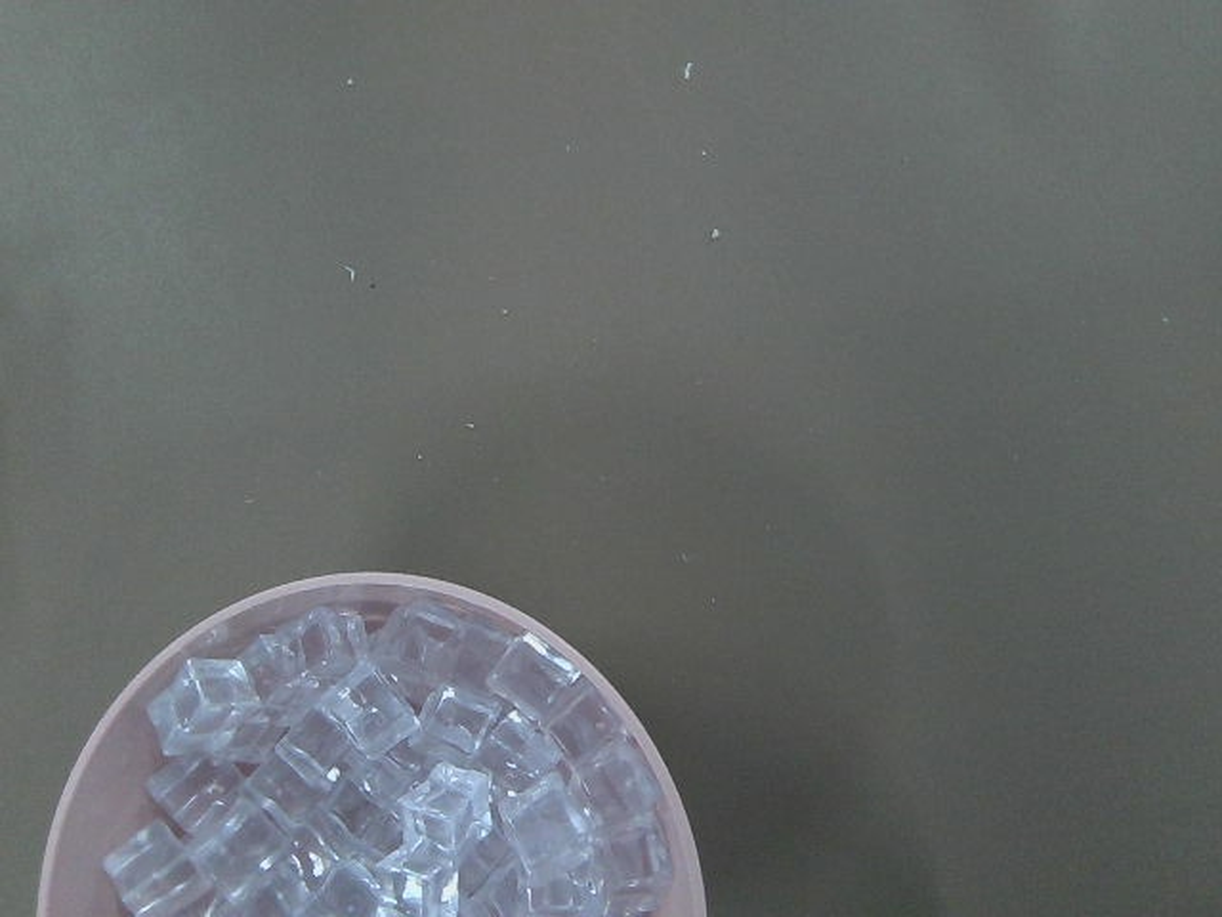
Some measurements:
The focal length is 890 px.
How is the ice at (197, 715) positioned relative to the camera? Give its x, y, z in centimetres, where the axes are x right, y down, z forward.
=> (-13.1, 7.9, 28.0)
